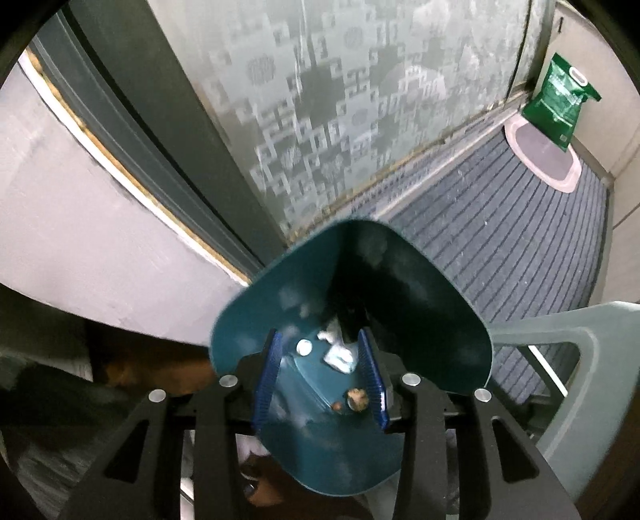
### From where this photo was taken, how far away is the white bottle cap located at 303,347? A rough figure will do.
From the lens, the white bottle cap located at 303,347 is about 18 inches away.

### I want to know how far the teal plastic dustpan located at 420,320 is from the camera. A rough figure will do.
In camera coordinates, the teal plastic dustpan located at 420,320 has a depth of 11 inches.

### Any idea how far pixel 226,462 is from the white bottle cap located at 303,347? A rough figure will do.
The distance from pixel 226,462 to the white bottle cap located at 303,347 is 17 inches.

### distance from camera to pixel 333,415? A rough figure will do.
Pixel 333,415 lies at roughly 16 inches from the camera.

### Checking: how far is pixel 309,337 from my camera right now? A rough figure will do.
Judging by eye, pixel 309,337 is 18 inches from the camera.

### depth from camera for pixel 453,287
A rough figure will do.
In this image, the depth of pixel 453,287 is roughly 8 inches.

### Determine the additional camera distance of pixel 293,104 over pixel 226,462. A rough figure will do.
Measured from the camera, pixel 293,104 sits behind pixel 226,462 by 6 inches.

